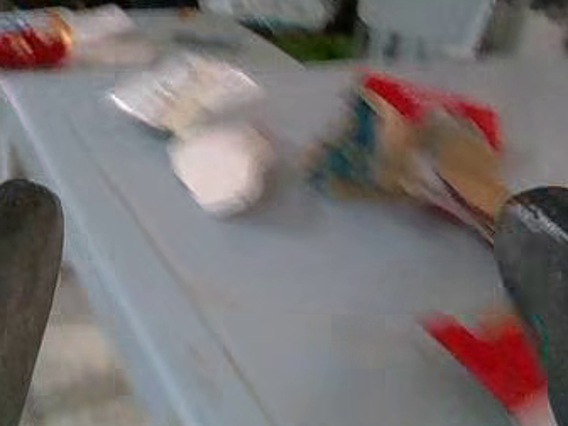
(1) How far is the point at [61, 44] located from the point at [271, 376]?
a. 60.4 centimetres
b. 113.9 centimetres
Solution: b. 113.9 centimetres
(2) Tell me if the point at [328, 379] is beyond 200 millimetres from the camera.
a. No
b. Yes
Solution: b. Yes
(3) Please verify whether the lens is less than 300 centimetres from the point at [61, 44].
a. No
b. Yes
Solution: b. Yes
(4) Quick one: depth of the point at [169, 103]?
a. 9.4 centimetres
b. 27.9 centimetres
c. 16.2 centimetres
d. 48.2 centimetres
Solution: d. 48.2 centimetres
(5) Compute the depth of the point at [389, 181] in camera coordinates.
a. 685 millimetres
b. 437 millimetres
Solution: b. 437 millimetres
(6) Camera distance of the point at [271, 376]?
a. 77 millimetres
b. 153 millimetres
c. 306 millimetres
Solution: c. 306 millimetres
